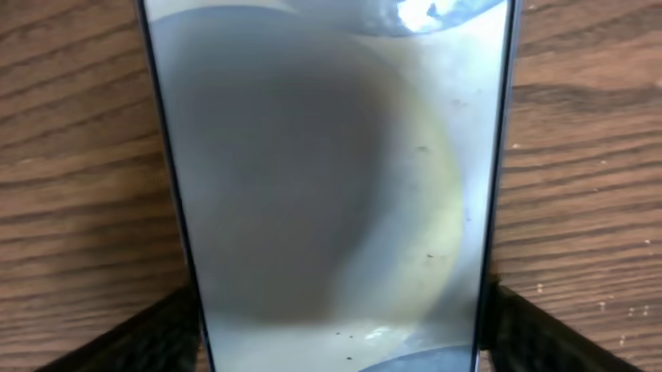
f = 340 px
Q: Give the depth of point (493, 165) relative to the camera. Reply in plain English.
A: The range from the camera to point (493, 165) is 7.6 centimeters.
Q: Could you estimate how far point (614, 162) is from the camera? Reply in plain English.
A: The estimated depth of point (614, 162) from the camera is 8.5 centimeters.
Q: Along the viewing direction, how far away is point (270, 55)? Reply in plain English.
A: The range from the camera to point (270, 55) is 6.8 centimeters.
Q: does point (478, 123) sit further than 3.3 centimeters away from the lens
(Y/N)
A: Y
